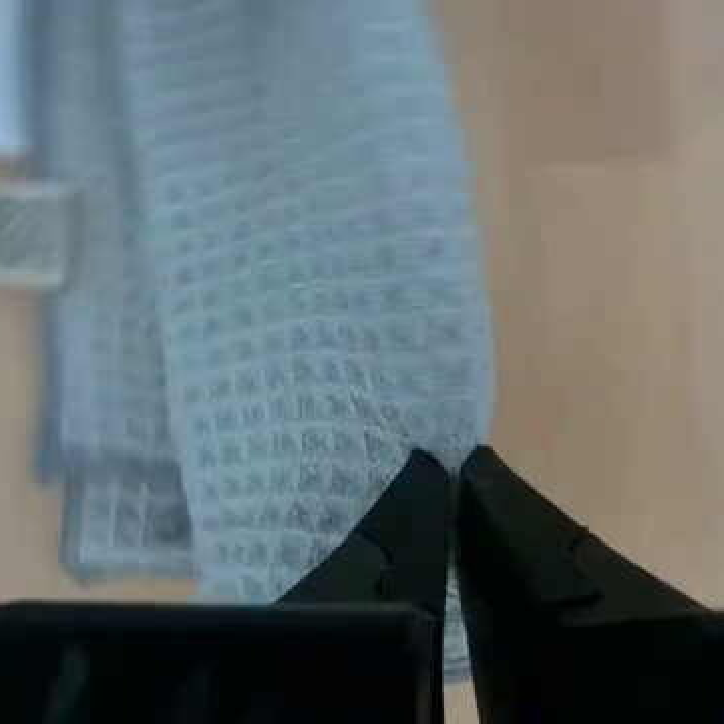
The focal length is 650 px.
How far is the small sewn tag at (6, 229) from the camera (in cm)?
16.9
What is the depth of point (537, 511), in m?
0.08
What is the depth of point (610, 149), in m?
0.17
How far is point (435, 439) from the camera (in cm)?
10.7
